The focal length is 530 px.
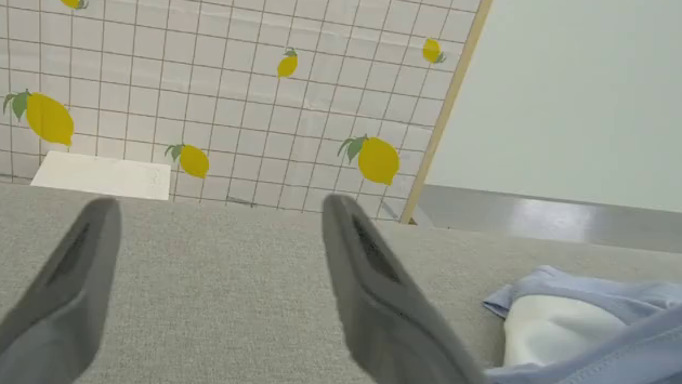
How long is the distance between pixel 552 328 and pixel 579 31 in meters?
1.032

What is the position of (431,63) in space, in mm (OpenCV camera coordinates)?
(146, -219, 959)

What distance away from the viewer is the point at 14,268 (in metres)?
0.295

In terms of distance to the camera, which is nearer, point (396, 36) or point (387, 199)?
point (396, 36)

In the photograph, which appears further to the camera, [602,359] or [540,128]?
[540,128]

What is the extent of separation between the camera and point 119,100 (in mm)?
843

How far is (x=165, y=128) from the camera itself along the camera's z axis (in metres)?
0.890

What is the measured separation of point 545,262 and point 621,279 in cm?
6.3

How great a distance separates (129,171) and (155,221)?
0.543 m

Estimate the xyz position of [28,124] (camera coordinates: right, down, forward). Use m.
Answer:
(-0.529, -0.116, 0.819)

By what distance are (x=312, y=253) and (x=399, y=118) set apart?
0.634 m

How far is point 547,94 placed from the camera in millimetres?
1284

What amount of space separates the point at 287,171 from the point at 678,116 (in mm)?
951

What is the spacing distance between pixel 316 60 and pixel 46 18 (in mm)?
444

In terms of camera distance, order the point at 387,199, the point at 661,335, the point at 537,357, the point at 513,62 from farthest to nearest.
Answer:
the point at 513,62 > the point at 387,199 > the point at 537,357 > the point at 661,335

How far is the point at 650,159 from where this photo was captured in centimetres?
145.7

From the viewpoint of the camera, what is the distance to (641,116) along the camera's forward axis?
1.382m

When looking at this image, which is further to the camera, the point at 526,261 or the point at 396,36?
the point at 396,36

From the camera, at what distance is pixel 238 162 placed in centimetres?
96.0

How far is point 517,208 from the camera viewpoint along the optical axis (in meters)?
1.411

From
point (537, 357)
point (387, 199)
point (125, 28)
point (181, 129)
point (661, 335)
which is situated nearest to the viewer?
point (661, 335)

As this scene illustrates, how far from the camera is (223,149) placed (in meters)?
0.941

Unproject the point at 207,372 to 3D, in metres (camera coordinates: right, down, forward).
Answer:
(-0.068, 0.094, 0.271)
